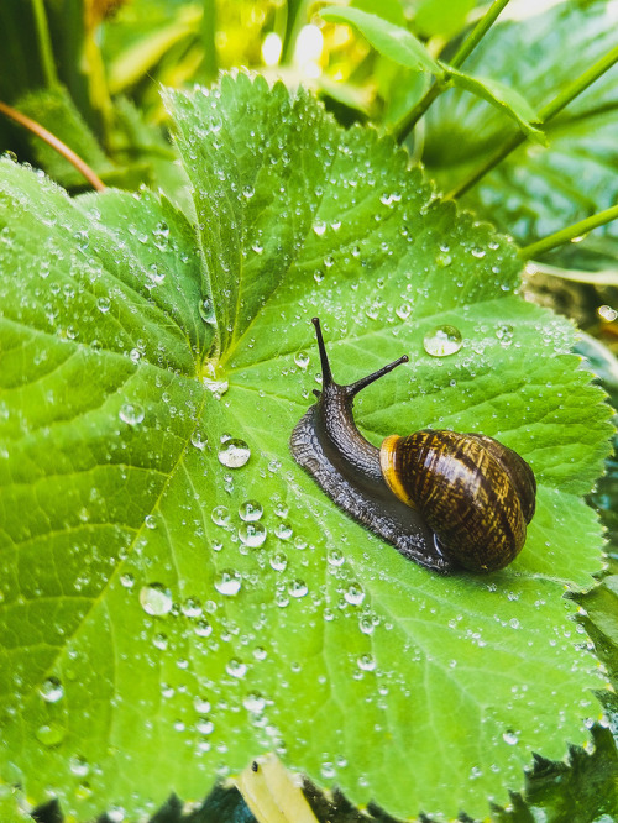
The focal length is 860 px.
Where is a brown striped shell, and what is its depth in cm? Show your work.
Location: (464, 492)
Opposite edges: (391, 435), (524, 541)
Size in the image = sqrt((524 - 391)**2 + (541 - 435)**2) = 170 px
Actual size ~ 2.3 cm
Depth = focal length * actual size / size in the image = 860 * 2.3 / 170 = 11.6 cm
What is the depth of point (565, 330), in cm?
13.3
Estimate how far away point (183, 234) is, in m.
0.120
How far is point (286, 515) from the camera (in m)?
0.112
